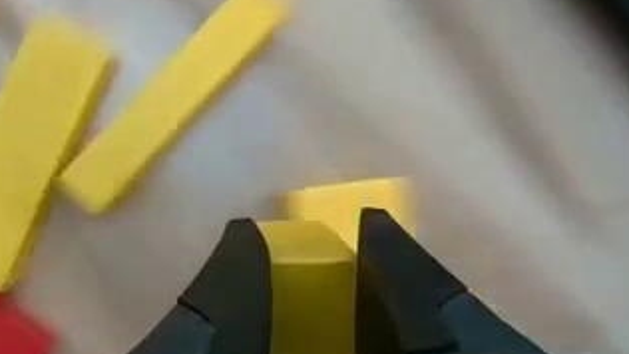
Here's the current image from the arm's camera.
Could you figure out which of point (341, 219) and point (343, 80) is farther away?
Answer:
point (343, 80)
What's the camera's distance to point (381, 52), in mm? Just the number.
Answer:
211
How much distance separates the camera from point (40, 191), in mm? Just the number.
Answer:
171
Is point (150, 327) less than 390 mm away from where the picture was taken? Write 1 for yes and 0 for no.
Answer:
1
Work out how far point (186, 4) is from the camera's viewpoint. Report lengths in mm. Just the number.
Answer:
198
how far is it point (381, 52) to point (315, 28)
Report lengths in mm. Just the number.
Answer:
23
Would you say point (315, 28) sits under 500 mm away from the camera? Write 1 for yes and 0 for no.
Answer:
1
